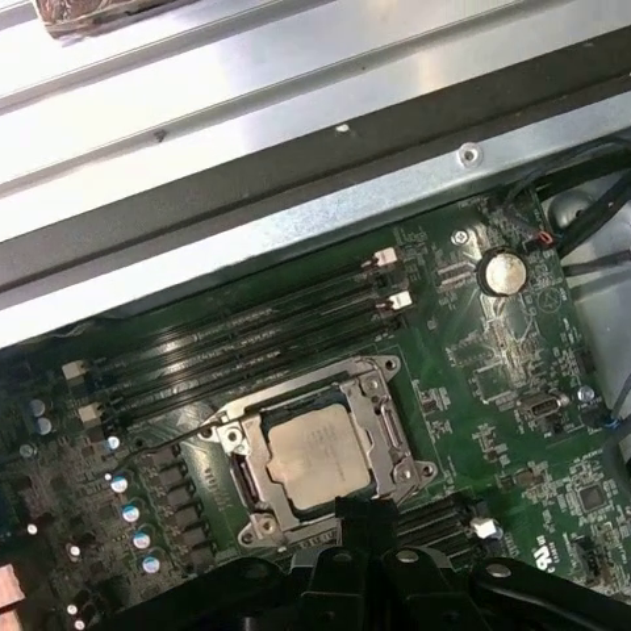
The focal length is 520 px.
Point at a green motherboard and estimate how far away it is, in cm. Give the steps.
Pixel: (108, 485)
Endpoints: (15, 565), (597, 387)
Apparent size = √((597 − 15)² + (565 − 387)²) = 609 px
Real size ≈ 28.7 cm
Distance = focal length × real size / apparent size = 520 × 28.7 / 609 = 24.5 cm
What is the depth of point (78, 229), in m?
0.10
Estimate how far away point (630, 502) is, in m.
0.27
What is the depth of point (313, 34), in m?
0.27
